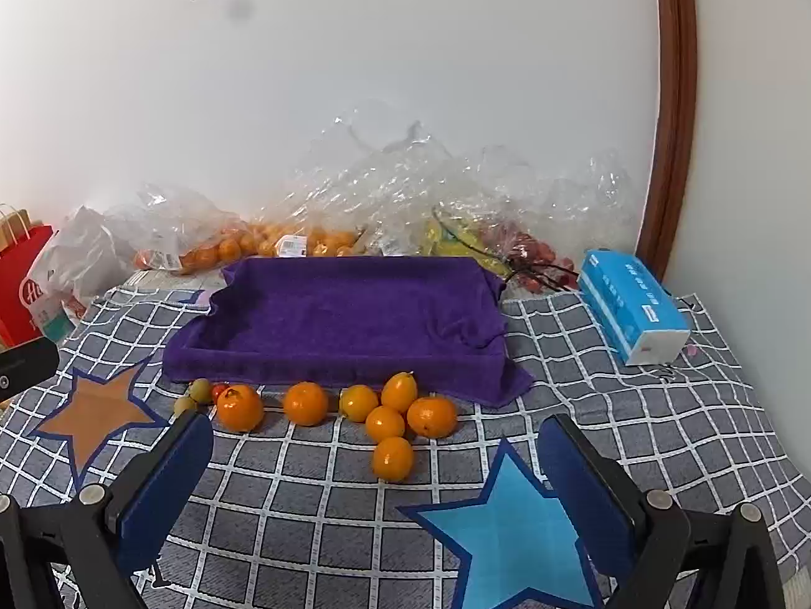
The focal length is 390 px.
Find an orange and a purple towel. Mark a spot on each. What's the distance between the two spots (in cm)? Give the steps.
Orange: pixel (304, 404), depth ≈ 32.5 cm
Purple towel: pixel (286, 320), depth ≈ 46.6 cm
Difference in the image plane ≈ 8.3 cm
Depth difference = 46.6 - 32.5 = 14.1 cm
Distance = √(difference in the image plane² + depth difference²) = √(8.3² + 14.1²) = 16.4 cm
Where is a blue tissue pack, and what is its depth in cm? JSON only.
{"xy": [643, 326], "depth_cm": 33.3}
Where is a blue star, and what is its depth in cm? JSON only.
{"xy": [515, 540], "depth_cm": 22.7}
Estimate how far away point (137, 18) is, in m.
0.456
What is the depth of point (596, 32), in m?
0.431
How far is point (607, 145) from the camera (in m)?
0.538
